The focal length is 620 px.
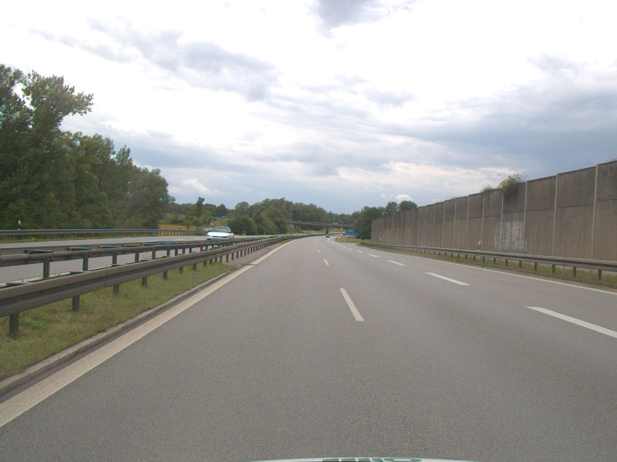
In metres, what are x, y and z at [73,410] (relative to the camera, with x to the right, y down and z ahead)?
(-2.00, 1.46, 5.41)

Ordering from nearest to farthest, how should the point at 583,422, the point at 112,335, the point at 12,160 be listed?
the point at 583,422, the point at 112,335, the point at 12,160

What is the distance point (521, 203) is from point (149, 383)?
2990cm

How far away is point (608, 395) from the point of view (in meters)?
5.91

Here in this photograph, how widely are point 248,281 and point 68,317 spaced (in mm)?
9603

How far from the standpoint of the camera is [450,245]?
163 feet

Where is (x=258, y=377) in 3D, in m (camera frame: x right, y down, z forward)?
(-0.53, 1.50, 6.72)

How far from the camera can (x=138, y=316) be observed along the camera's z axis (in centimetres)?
1055

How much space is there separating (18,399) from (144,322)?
4701 millimetres

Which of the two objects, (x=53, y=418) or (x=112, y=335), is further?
(x=112, y=335)

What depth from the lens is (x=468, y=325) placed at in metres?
10.5

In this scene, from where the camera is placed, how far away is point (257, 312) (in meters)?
11.9

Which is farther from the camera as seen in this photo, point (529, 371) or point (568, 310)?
point (568, 310)

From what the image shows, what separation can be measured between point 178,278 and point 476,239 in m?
29.5

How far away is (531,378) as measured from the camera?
664 centimetres

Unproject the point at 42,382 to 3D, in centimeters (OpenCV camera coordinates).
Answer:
(-266, 145, 639)

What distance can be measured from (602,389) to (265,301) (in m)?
8.53

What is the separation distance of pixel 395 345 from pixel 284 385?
264cm

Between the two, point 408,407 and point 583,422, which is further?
point 408,407

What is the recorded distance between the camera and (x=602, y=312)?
1243 cm

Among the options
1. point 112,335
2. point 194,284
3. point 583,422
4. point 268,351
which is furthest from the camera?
point 194,284

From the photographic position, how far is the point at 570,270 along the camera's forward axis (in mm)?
25655

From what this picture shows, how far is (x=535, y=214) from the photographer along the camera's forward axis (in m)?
31.0
